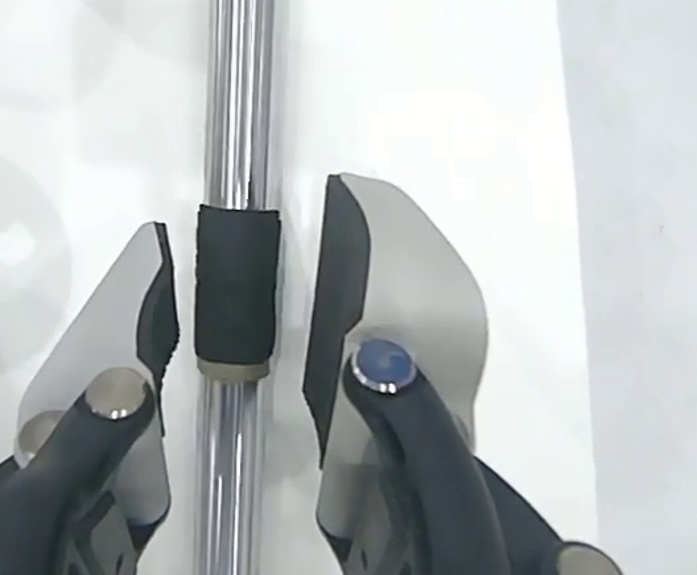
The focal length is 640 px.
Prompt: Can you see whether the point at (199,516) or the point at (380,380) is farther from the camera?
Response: The point at (199,516).

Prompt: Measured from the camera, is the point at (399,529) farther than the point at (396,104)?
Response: Nope.

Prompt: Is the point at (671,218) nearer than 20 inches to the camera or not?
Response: Nope.

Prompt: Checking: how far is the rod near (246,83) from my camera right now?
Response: 5.2 inches.

